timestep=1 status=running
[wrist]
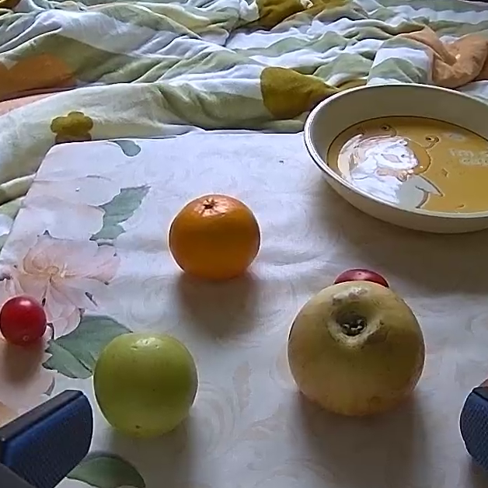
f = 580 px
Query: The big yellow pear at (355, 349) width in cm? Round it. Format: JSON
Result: {"value_cm": 7}
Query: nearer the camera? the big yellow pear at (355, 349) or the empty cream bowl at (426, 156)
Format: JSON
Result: {"value": "big yellow pear"}
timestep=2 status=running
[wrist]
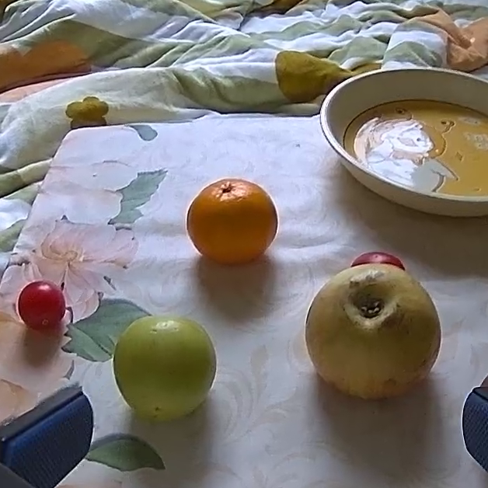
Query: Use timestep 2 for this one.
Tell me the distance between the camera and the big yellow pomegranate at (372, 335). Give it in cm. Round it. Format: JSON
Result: {"value_cm": 28}
